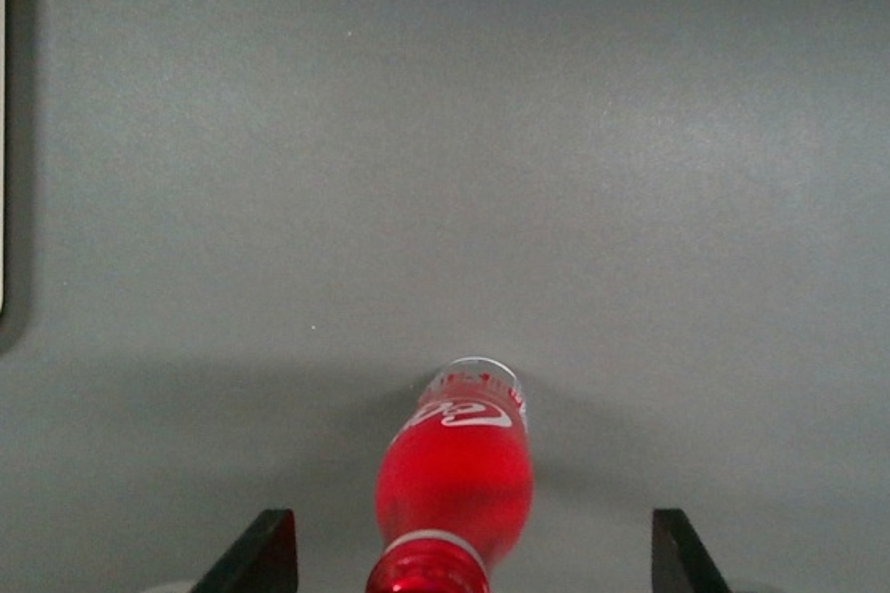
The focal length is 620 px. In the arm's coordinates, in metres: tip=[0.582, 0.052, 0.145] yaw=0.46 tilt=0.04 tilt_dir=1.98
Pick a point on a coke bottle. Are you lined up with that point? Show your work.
Coke bottle: at (451, 542)
Spot straight below the gripper: (467, 520)
Error right in the image ≈ -0.002 m
Error up in the image ≈ 0.004 m
Image right, in the arm's axes = (cos(yaw), sin(yaw)) = (cos(0.46), sin(0.46)) = (0.896, 0.444)
Image up, in the arm's axes = (-sin(yaw), cos(yaw)) = (-0.444, 0.896)
Move = error right × image right + error up × image up = -0.002 × (0.896, 0.444) + 0.004 × (-0.444, 0.896) = (-0.004, 0.003) m
Goal = tip + move = (0.582, 0.052) + (-0.004, 0.003) = (0.578, 0.055) m
Length of the move = √((-0.004)² + 0.003²) = 0.005 m
Lined up (within 0.02 m)? 0.005 < 0.02, so yes
